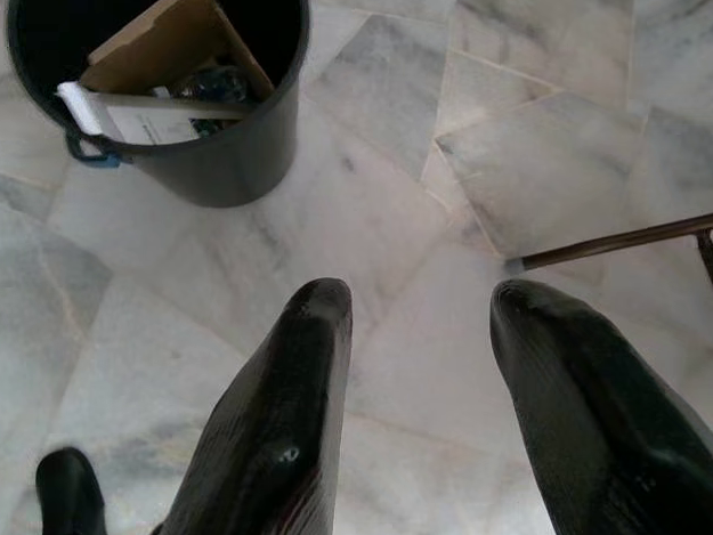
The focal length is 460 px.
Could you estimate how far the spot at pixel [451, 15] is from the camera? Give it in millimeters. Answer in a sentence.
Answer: The spot at pixel [451, 15] lies at roughly 778mm from the camera.
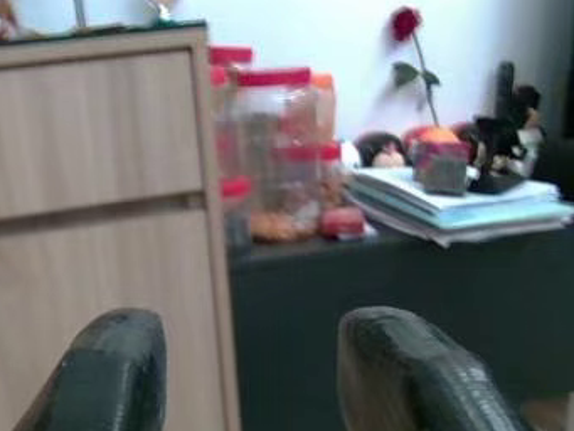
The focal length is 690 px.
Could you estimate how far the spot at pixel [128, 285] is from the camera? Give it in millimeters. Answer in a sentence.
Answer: The spot at pixel [128, 285] lies at roughly 760mm from the camera.
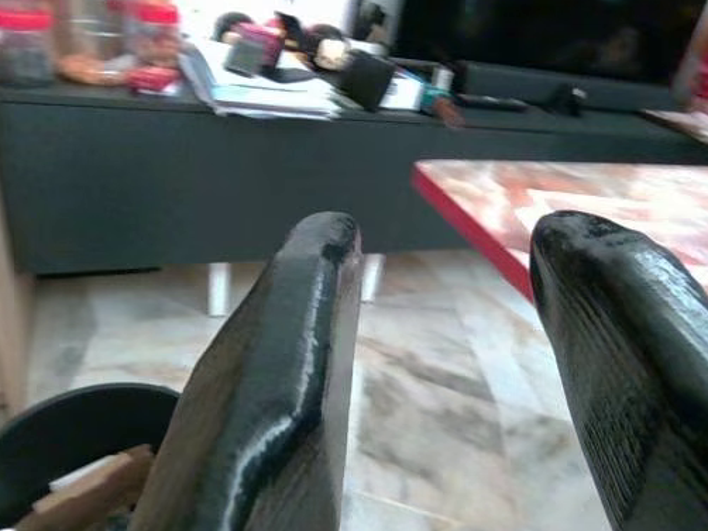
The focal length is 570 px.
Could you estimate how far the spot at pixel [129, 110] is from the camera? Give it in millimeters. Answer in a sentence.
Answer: The spot at pixel [129, 110] lies at roughly 949mm from the camera.
